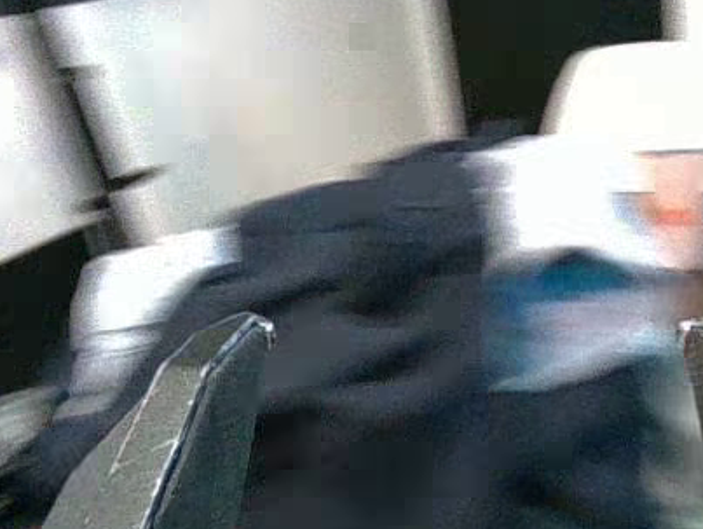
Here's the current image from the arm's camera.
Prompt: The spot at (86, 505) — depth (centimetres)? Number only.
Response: 7

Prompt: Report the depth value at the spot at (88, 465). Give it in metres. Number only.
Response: 0.08

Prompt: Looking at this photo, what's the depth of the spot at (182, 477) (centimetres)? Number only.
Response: 8

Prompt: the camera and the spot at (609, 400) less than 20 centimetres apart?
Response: no

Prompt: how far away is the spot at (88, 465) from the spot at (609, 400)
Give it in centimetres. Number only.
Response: 23

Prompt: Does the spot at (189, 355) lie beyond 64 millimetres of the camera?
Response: yes

